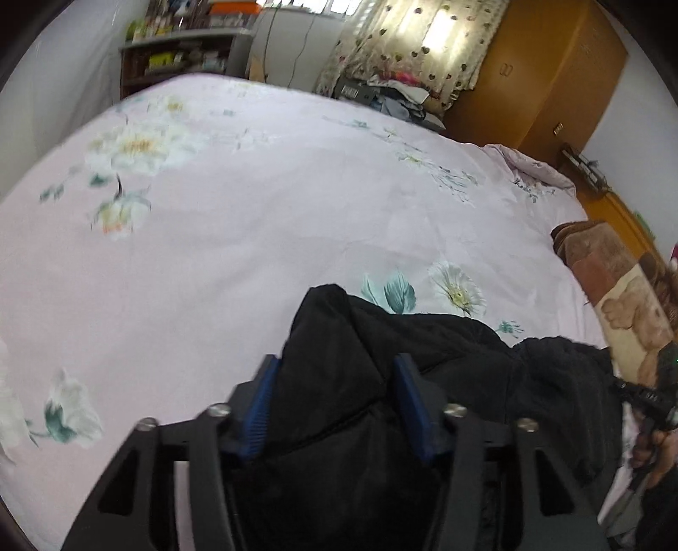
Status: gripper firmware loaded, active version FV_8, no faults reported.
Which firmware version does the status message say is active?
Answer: The active firmware version is FV_8.
What's the depth of the surface at (220,244) in this frame (cm)? Tell me briefly.
Answer: It's about 24.1 centimeters away.
When you look at this photo, can you tell me which of the two, the surface at (370,208) or the pink floral sheet @ (254,237), is positioned farther away from the camera that took it? Tell me briefly.
Answer: It's the surface at (370,208).
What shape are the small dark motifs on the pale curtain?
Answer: Roughly heart-shaped
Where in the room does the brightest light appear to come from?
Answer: The window at the back
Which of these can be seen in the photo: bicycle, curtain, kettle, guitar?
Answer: Curtain
